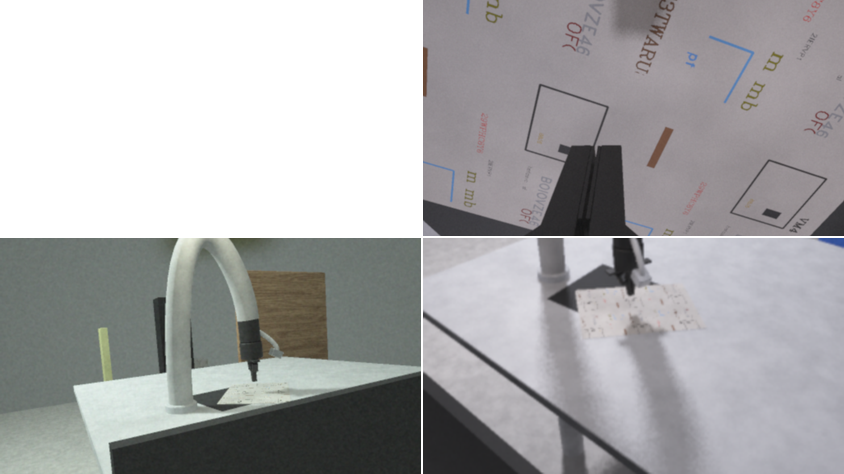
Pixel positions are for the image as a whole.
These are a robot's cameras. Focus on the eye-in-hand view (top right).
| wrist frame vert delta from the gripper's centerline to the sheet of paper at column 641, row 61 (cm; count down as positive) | -1.9 |
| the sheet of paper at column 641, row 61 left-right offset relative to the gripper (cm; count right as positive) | 1.5 |
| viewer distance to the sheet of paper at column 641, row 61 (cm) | 12.2 |
